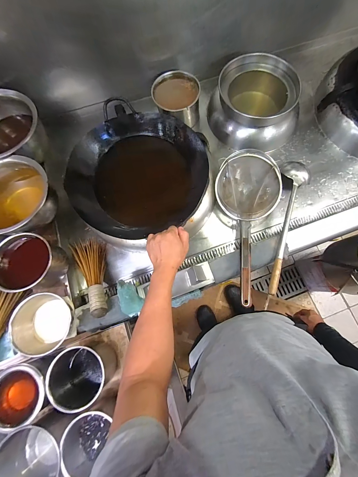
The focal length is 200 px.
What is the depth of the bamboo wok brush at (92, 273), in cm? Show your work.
Opposite edges: (81, 241), (104, 316)
Real size across the line of sight ≈ 27.5 cm
Size in pixels = √((104 − 81)² + (316 − 241)²) = 78 px
Depth = focal length × real size / size in pixels = 200 × 27.5 / 78 = 70.5 cm
